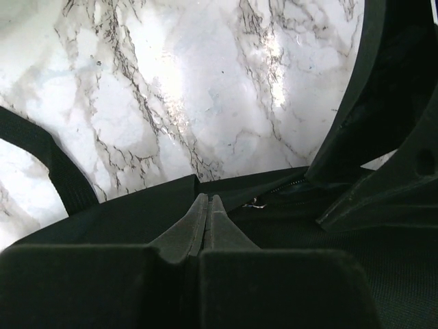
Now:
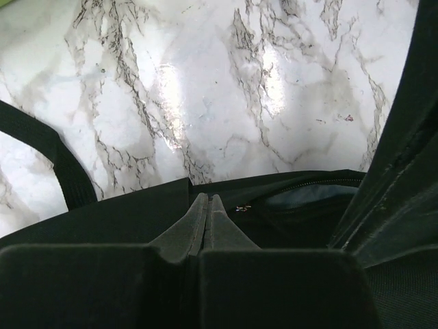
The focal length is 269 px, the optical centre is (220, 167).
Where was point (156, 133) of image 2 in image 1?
[159, 129]
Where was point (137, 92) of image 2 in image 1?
[137, 85]
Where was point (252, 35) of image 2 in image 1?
[260, 18]
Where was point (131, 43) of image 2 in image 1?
[128, 31]
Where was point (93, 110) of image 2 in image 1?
[90, 107]
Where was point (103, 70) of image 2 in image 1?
[99, 63]
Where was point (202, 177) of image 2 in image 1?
[210, 176]
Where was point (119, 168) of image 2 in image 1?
[122, 169]
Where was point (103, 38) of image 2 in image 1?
[97, 27]
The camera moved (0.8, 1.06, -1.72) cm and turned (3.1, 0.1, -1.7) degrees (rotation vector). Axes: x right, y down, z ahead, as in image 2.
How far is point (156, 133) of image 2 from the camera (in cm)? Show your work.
Same point in image 1: (159, 129)
Lens distortion: small
Without the rotation = (159, 129) rotated by (-3.1, -0.1, 1.7) degrees = (160, 142)
Disparity in y = 142 - 133 = 9 px, too small to triangulate
Estimated depth ≈ 25.5 cm
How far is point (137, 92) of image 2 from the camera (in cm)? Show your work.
Same point in image 1: (137, 85)
Lens distortion: small
Without the rotation = (137, 85) rotated by (-3.1, -0.1, 1.7) degrees = (140, 98)
Disparity in y = 98 - 92 = 6 px, too small to triangulate
Estimated depth ≈ 25.4 cm
